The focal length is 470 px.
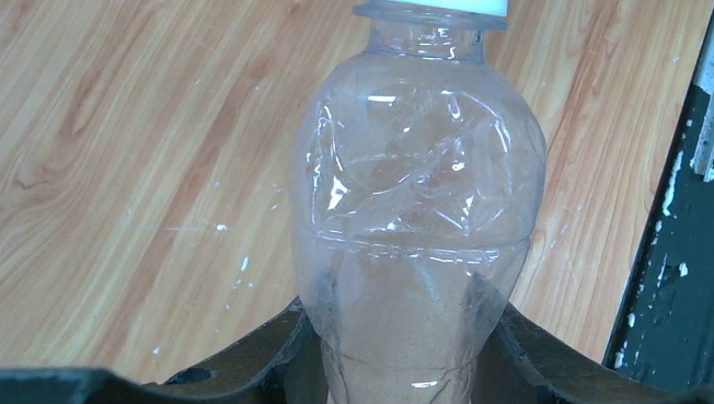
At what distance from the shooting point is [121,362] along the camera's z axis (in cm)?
28.2

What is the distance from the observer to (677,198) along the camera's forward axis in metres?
0.262

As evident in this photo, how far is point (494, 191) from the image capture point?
0.287 feet

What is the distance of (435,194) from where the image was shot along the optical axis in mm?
88

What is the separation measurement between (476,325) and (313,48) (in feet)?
0.887

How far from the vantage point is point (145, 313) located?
0.947ft

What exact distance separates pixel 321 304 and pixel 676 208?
0.258 metres

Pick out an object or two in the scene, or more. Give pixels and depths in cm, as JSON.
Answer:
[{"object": "bottle", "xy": [417, 214], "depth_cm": 8.8}]

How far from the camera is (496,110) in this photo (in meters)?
0.090

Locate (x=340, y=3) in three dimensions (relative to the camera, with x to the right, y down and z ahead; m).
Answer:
(-0.010, -0.134, 0.332)

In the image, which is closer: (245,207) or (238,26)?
(245,207)

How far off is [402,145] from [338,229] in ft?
0.067

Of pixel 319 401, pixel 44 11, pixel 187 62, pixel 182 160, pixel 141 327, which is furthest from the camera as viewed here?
pixel 44 11

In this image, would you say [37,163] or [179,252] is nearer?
[179,252]

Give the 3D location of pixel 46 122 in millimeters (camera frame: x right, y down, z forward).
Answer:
(-203, -52, 336)

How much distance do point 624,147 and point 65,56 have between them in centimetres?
37.4

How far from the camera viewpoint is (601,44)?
0.297 m

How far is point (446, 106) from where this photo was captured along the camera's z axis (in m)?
0.090
